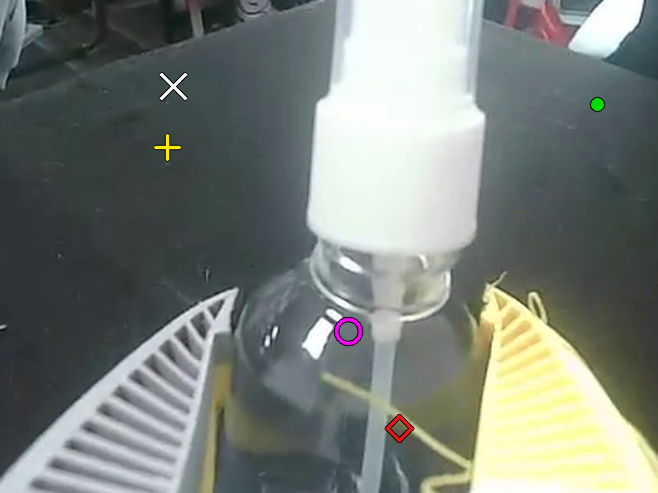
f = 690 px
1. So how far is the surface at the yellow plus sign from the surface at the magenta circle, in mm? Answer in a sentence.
The 3D distance between the surface at the yellow plus sign and the surface at the magenta circle comes to 251 millimeters.
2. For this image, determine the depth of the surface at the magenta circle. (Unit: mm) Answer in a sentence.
From the lens, the surface at the magenta circle is about 105 millimeters away.
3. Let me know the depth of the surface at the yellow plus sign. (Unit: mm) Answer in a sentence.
The scene depth at the surface at the yellow plus sign is 335 millimeters.
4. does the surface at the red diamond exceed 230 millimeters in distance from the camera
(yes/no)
no
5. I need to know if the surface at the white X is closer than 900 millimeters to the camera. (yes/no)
yes
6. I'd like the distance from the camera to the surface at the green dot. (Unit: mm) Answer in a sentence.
Looking through the camera, the surface at the green dot is about 385 millimeters away.
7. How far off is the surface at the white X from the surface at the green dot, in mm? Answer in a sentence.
Measured in 3D, the distance from the surface at the green dot to the surface at the white X is 240 millimeters.
